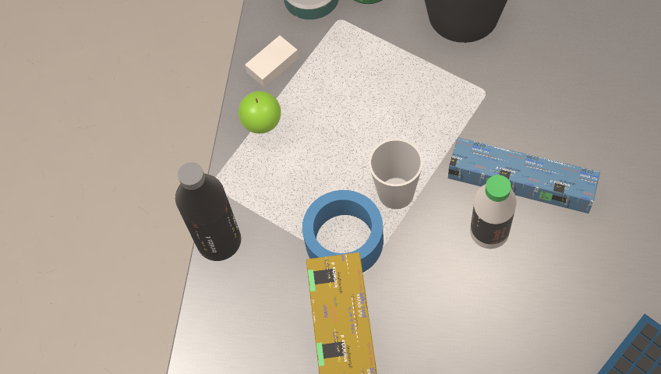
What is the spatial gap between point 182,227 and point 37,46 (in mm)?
604

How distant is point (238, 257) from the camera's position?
129.5 centimetres

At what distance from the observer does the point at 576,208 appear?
4.221ft

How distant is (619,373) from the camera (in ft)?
3.855

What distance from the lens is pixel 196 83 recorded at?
2179mm

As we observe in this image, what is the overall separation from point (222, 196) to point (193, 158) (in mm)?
931

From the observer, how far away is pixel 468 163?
4.239ft

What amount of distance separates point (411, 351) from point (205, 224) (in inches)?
11.99

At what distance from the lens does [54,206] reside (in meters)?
2.064

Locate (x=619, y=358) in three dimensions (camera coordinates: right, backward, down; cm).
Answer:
(35.4, -118.6, 21.0)

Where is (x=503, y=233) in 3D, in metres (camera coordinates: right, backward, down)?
(0.221, -1.239, 0.059)

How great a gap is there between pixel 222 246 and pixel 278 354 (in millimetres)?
156

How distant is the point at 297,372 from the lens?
121.9 centimetres

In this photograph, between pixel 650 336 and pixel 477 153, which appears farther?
pixel 477 153

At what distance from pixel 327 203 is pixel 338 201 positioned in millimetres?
15

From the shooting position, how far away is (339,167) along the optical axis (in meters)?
1.346

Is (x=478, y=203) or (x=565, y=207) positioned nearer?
(x=478, y=203)

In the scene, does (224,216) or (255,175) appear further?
(255,175)

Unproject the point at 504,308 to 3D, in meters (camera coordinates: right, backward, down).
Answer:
(0.223, -1.239, 0.156)

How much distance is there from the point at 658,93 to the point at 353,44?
17.36 inches

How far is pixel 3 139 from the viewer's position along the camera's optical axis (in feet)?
7.044
